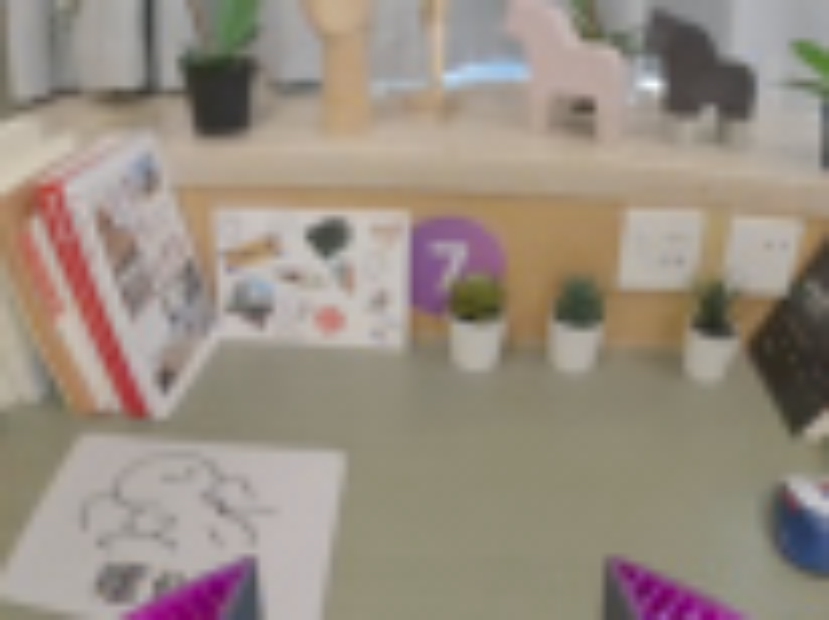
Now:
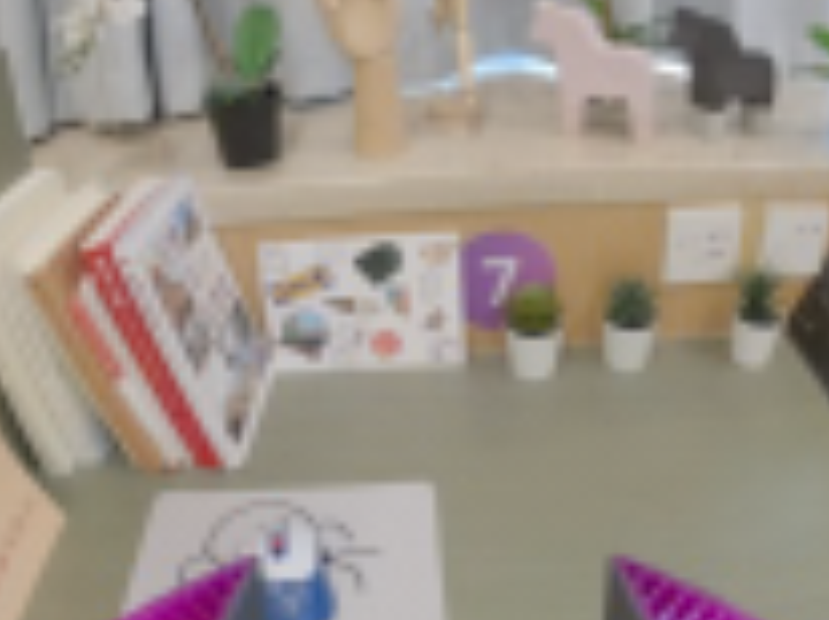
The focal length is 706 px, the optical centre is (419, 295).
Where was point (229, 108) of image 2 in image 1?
[201, 72]
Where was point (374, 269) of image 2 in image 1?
[324, 244]
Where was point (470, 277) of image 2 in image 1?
[418, 260]
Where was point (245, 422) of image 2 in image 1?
[177, 376]
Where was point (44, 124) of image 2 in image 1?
[46, 87]
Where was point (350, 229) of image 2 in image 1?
[303, 201]
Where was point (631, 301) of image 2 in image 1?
[581, 301]
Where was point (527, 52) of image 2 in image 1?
[513, 57]
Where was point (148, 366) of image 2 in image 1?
[85, 304]
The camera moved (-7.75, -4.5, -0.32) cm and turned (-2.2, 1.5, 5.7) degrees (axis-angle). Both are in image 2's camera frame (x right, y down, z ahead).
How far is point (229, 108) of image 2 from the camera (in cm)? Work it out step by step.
In image 1: (201, 72)
Lens distortion: too large to triangulate
Depth by eye: about 70.1 cm
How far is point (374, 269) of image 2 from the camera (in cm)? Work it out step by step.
In image 1: (324, 244)
Lens distortion: small
With the camera's turn undone = (324, 244) rotated by (2.2, -1.5, -5.7) degrees = (299, 227)
Parallax in x = 299 - 374 = -75 px
Pixels from centre = 299 - 419 = -120 px
Depth = (focal length * move right - pixels from centre * move ahead) / parallax = (706 * (-7.75) - (-120) * (-0.32)) / (-75) = (-5471.5 - 38.4) / (-75) = -5509.9 / (-75) = 73.5 cm
